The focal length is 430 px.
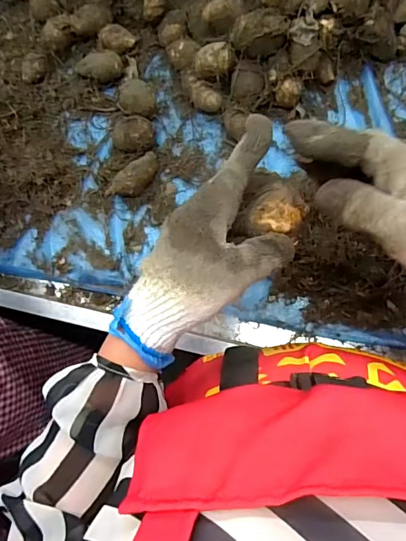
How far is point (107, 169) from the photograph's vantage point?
51.8cm

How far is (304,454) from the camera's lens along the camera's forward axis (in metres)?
0.20

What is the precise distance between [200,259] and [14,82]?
412mm

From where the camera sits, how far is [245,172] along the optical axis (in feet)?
1.02

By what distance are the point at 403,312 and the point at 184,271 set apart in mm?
290

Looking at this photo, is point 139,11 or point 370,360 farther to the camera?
point 139,11

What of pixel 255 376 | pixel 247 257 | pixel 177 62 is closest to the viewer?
pixel 247 257

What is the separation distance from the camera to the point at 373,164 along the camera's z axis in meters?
0.29

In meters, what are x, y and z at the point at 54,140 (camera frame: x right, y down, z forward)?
(-0.184, -0.161, 0.539)

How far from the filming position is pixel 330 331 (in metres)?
0.48

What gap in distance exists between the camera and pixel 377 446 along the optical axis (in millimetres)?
195

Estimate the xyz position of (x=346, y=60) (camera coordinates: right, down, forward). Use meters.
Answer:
(0.168, -0.246, 0.509)

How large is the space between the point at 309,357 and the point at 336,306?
5.78 inches

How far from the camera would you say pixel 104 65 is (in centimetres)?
51.8

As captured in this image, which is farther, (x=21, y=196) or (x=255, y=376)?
(x=21, y=196)

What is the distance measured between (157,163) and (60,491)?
352 mm

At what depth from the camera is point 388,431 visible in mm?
202

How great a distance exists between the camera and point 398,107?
504 mm

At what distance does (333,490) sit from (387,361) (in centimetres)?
20.8

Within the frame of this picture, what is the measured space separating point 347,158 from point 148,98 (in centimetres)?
28.8

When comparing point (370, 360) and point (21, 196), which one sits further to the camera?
point (21, 196)

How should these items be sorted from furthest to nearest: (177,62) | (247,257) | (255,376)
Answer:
(177,62), (255,376), (247,257)

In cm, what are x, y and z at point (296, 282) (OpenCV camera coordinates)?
(10.3, 1.3, 48.2)
